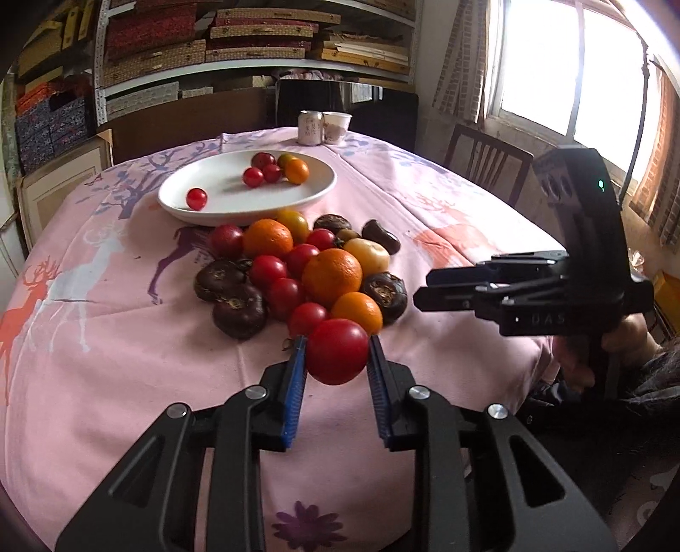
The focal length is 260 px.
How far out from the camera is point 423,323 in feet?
0.655

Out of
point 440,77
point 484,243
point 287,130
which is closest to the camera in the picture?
point 484,243

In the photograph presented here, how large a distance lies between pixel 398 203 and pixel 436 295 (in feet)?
0.791

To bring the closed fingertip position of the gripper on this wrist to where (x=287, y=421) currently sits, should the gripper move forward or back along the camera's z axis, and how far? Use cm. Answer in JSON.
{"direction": "back", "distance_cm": 6.1}

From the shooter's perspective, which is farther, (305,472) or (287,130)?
(287,130)

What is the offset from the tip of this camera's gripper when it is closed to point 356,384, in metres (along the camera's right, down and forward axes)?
(0.013, 0.031, 0.024)

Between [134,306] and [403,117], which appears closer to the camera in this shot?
[134,306]

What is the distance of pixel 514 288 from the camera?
12.9 centimetres

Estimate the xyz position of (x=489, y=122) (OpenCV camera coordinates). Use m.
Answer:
(0.928, -0.954, 1.165)

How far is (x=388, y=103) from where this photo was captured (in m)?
1.319

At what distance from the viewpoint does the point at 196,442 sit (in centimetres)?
5.9

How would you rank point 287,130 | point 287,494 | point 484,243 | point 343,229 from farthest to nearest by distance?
1. point 287,130
2. point 484,243
3. point 343,229
4. point 287,494

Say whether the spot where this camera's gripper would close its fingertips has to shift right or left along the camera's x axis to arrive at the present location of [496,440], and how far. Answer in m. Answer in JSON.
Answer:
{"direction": "right", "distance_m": 0.043}

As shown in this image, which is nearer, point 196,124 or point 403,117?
point 196,124

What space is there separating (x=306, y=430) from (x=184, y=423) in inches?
3.33

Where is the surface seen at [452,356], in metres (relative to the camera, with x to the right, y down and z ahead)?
(0.085, 0.056, 0.171)

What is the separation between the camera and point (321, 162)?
1.284ft

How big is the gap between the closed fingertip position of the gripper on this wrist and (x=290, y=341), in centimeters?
5.8

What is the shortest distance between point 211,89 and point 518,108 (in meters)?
1.763

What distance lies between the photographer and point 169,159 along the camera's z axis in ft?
1.644

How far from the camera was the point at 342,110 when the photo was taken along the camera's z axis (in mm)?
1232

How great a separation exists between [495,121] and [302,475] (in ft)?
5.804

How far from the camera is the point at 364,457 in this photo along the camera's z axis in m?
0.115

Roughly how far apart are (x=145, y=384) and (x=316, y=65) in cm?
160.2

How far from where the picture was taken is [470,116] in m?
1.142

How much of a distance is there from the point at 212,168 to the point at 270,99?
103.0 centimetres

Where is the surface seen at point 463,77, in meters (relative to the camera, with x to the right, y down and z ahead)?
(0.748, -1.192, 1.060)
